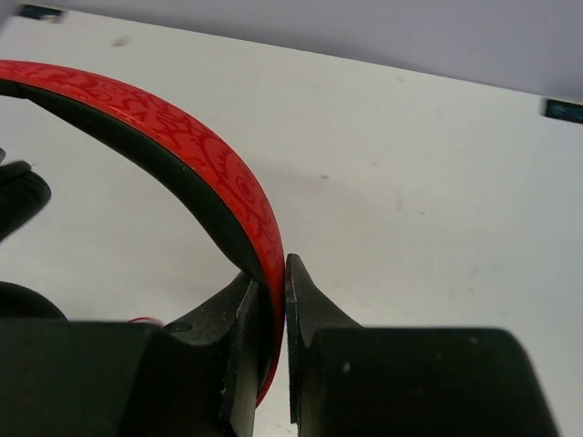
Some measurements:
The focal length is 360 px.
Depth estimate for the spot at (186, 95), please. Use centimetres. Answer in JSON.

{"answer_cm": 57.6}

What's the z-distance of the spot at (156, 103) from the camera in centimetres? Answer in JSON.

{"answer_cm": 11.4}

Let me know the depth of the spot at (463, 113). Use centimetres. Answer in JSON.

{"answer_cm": 52.8}

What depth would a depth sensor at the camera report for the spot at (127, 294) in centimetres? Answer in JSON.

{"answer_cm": 47.5}

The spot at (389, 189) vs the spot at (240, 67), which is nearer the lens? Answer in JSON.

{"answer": "spot at (389, 189)"}

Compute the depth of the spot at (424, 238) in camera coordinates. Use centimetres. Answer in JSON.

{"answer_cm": 47.0}

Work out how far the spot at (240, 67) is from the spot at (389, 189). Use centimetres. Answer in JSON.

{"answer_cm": 31.8}

